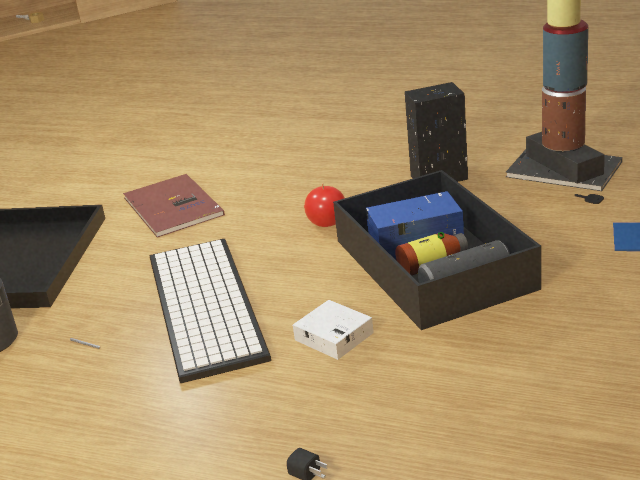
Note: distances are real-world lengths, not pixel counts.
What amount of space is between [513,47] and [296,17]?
667mm

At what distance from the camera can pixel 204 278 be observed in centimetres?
161.0

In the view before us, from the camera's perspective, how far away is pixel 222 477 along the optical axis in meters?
1.231

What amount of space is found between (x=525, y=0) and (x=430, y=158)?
3.551ft

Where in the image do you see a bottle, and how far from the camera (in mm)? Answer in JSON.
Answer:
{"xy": [428, 250], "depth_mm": 1552}

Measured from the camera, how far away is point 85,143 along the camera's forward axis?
2182 millimetres

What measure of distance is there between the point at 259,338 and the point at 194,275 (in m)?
0.218

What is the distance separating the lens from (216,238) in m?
1.752

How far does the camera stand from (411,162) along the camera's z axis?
6.067ft

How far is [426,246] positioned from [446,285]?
13.4cm

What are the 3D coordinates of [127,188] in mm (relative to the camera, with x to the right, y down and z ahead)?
(-371, -99, 1965)

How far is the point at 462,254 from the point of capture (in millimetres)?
1502

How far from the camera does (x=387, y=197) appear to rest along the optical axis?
66.63 inches

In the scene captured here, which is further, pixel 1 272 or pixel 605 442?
pixel 1 272

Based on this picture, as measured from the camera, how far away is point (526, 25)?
2.527 meters

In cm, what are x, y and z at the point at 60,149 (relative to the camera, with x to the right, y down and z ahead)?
(-55.1, -19.2, 216.8)

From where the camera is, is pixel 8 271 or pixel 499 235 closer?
pixel 499 235

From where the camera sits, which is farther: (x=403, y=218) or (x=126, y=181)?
(x=126, y=181)
